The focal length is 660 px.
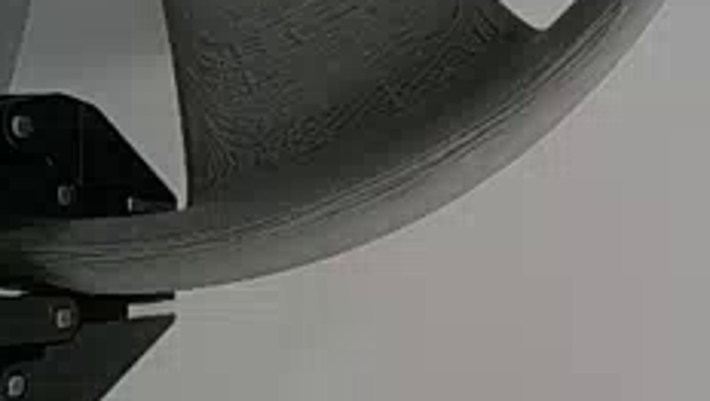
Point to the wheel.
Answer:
[325, 212]

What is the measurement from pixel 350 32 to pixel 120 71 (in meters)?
0.243

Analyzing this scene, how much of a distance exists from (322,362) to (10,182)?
250mm

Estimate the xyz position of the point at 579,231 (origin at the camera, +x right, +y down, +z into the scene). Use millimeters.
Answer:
(118, 16, 337)

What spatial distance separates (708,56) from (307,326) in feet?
0.831

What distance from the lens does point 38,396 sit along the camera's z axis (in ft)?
0.391

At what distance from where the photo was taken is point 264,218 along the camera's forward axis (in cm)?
11.8

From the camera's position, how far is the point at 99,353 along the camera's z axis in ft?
0.426

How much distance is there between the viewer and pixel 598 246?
1.101 feet

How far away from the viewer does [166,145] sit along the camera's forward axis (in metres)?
0.359

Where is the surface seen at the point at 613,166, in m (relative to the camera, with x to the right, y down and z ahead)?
(0.136, -0.018, 0.335)

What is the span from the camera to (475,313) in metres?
0.342

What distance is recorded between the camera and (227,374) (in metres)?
0.355

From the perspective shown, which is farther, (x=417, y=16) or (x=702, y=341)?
(x=702, y=341)

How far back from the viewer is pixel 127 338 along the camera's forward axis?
13.6 centimetres

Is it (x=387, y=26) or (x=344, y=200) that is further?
(x=387, y=26)

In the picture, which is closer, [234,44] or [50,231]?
[50,231]

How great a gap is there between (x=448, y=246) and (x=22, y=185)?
0.247m
